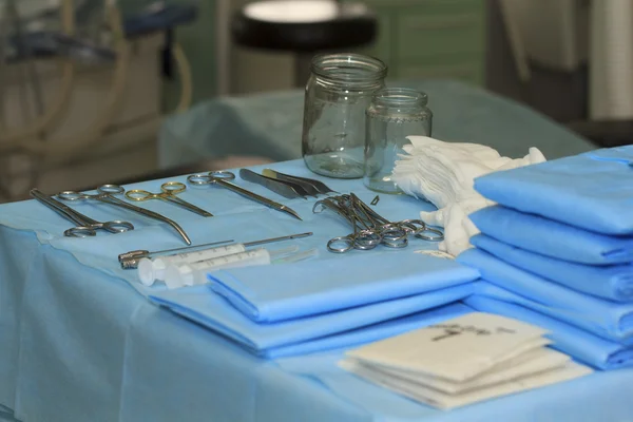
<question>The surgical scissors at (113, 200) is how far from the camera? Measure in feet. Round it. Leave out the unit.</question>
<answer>6</answer>
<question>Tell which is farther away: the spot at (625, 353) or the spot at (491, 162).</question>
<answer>spot at (491, 162)</answer>
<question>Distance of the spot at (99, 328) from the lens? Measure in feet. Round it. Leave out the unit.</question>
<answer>6</answer>
